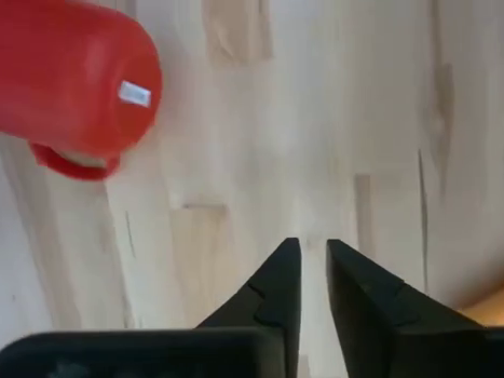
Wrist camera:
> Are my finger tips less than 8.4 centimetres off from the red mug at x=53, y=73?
No.
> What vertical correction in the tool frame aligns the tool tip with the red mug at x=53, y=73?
Up 5.1 centimetres.
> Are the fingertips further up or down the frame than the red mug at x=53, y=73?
Down.
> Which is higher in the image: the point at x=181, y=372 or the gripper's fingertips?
The gripper's fingertips.
